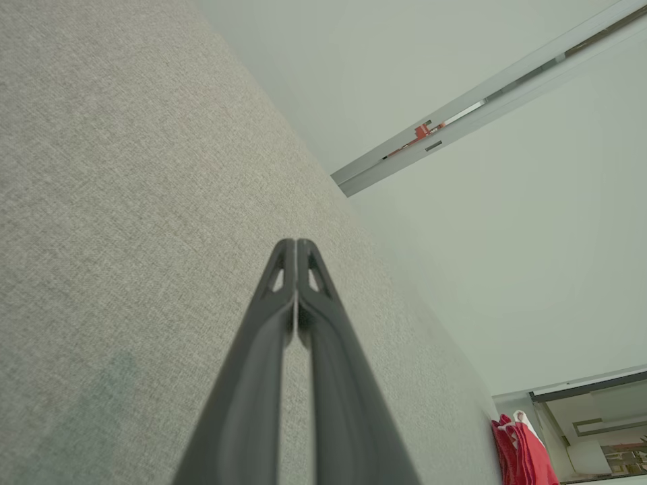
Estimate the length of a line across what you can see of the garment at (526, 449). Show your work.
Actual size: about 6.7 cm
Endpoints: (498, 455), (544, 446)
Apparent size = sqrt((544 - 498)^2 + (455 - 446)^2) = 47 px
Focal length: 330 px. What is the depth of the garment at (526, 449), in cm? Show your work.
Distance = focal length * actual size / apparent size = 330 * 6.7 / 47 = 47.0 cm
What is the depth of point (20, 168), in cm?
14.5
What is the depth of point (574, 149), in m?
0.651
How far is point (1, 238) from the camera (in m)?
0.130
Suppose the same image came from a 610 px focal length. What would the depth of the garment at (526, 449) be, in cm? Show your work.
Distance = focal length * actual size / apparent size = 610 * 6.7 / 47 = 87.0 cm
